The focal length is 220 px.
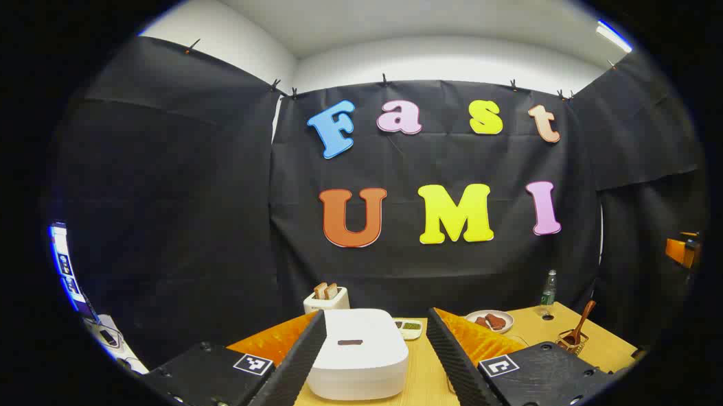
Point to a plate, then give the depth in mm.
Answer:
[491,321], 594 mm

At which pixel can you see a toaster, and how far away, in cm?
[326,299], 68.1 cm

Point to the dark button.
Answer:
(349, 342)

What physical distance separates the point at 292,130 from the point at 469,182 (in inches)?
37.58

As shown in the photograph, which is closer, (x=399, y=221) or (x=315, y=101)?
(x=399, y=221)

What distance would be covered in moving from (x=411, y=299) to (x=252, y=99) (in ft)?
4.484

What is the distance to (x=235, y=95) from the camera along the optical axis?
823mm

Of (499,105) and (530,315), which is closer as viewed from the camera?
(530,315)

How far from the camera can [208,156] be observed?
0.737m

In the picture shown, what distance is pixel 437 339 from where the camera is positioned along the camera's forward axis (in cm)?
10.5

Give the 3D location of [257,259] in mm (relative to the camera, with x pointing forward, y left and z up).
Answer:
(896, 488, -284)

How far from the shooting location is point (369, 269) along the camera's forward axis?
92.0cm

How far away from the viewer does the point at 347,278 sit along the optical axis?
924 mm

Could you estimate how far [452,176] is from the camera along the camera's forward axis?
927 mm

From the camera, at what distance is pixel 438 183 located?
36.86 inches

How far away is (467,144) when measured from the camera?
92.2 cm

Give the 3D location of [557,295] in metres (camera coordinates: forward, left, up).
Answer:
(0.672, -0.978, -0.522)

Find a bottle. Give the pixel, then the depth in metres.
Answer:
(548, 289), 0.534 metres

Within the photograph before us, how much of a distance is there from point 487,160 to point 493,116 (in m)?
0.305

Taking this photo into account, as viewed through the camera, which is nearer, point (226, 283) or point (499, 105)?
point (226, 283)

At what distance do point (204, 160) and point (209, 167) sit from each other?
0.042 metres
